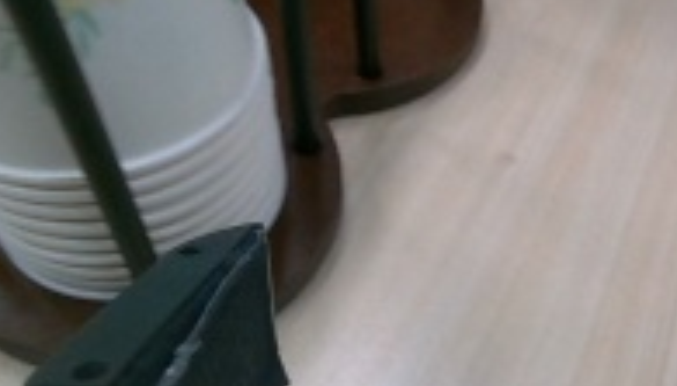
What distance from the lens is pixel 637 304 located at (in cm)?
19.6

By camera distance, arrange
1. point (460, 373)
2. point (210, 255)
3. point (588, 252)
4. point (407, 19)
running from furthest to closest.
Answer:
point (407, 19), point (588, 252), point (460, 373), point (210, 255)

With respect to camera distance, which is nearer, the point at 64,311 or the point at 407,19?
the point at 64,311

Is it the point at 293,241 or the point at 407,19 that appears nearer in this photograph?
the point at 293,241

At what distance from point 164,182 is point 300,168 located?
59 mm

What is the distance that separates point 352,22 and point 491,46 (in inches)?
1.99

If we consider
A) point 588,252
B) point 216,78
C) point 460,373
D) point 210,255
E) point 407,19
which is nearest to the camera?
point 210,255

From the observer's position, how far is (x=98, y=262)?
183 mm

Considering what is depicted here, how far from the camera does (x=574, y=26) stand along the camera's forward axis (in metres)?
0.28

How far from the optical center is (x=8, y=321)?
19.5 cm

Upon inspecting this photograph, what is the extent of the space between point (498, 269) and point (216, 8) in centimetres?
10.2

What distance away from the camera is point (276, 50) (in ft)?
0.84

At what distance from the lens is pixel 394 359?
0.629 feet

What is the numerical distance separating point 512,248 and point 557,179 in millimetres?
32

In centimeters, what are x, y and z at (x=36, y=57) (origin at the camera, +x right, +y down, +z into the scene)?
(-4.3, -2.0, 12.1)

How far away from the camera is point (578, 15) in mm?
281

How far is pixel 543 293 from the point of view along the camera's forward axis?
0.20 meters

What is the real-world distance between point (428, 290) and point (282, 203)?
0.05 metres

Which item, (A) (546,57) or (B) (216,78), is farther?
(A) (546,57)

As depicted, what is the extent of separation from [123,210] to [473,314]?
0.307 feet

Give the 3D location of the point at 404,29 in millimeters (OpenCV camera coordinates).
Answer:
(23, -56, 261)

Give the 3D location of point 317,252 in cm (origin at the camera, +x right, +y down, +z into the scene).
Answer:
(-0.5, 1.6, 20.4)

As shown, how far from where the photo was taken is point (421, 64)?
0.818 ft
